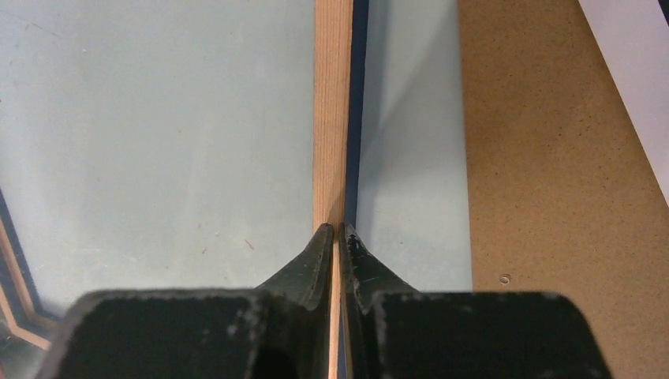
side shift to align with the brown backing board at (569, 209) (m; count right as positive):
0.089
